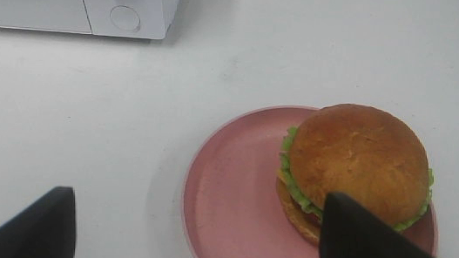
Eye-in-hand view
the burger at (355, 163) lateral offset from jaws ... right by 111 mm
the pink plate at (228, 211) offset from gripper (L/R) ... right by 27 mm
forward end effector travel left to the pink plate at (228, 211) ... 227 mm
